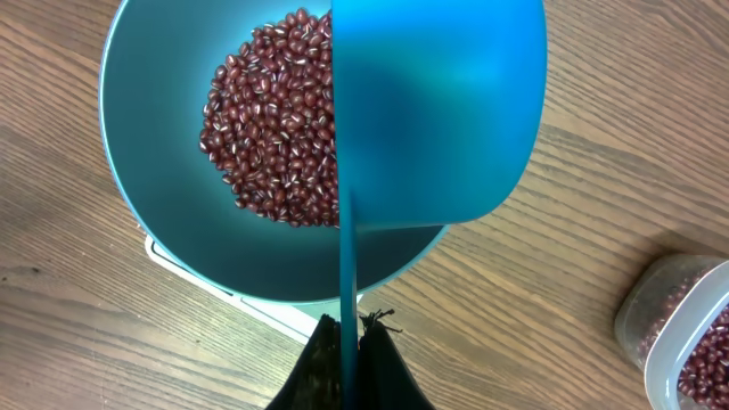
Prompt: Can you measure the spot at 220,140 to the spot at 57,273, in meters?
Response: 0.198

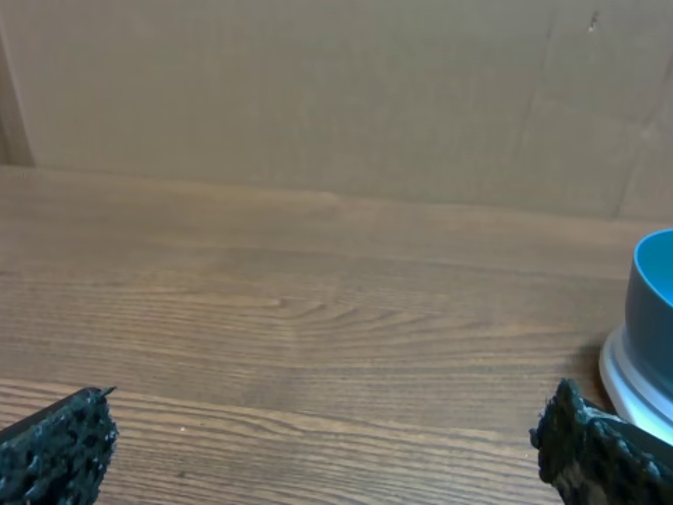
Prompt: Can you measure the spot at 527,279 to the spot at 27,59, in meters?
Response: 0.653

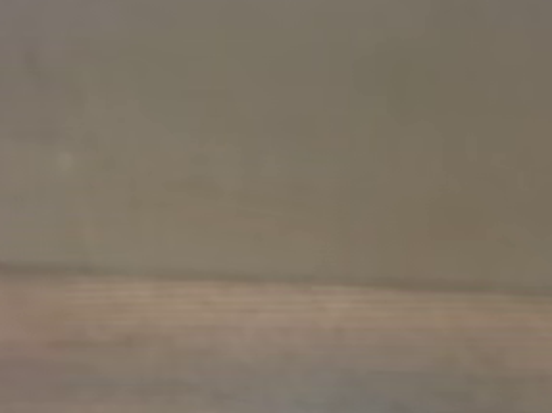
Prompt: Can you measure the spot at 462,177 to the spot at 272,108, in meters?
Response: 0.145

